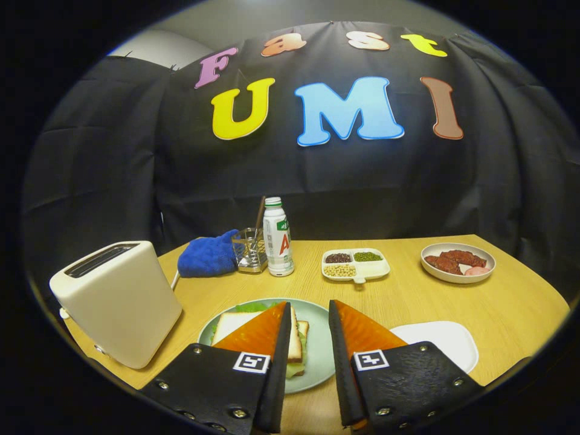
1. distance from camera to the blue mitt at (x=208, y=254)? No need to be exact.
48 cm or so.
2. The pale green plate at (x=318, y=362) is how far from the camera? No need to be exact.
Depth: 18 cm.
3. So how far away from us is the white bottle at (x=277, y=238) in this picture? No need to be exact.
It's about 44 cm away.
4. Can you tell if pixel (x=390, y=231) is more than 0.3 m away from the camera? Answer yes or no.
Yes
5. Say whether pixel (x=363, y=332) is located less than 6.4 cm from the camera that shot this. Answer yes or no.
No
